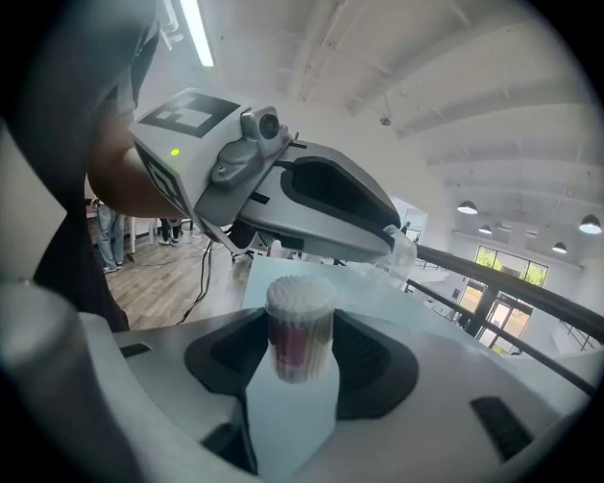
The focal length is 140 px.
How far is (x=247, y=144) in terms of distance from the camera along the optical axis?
98 millimetres

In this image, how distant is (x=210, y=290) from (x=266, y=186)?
6.748ft

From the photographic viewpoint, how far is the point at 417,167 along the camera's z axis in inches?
129.80

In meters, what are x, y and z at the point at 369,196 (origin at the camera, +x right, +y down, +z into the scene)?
(0.057, -0.038, 0.113)

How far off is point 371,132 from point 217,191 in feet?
13.765

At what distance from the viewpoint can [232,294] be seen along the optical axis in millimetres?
1715

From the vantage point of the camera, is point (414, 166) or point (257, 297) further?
point (414, 166)

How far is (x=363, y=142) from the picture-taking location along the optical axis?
9.671 feet

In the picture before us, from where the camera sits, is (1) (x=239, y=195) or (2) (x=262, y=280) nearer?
(1) (x=239, y=195)

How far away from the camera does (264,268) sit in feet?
2.249

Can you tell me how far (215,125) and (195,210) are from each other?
0.218 ft

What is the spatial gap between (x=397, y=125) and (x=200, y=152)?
14.599ft

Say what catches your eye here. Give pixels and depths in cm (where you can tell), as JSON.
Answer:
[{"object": "lid", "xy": [399, 250]}, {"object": "cotton swab container", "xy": [301, 322], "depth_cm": 6.2}]

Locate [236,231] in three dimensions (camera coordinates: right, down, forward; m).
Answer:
(-0.056, -0.008, 0.118)

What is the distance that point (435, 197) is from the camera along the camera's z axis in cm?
375.2

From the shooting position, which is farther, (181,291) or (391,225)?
(181,291)

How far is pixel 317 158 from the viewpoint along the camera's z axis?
4.71 inches

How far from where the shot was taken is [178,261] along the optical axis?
6.731ft
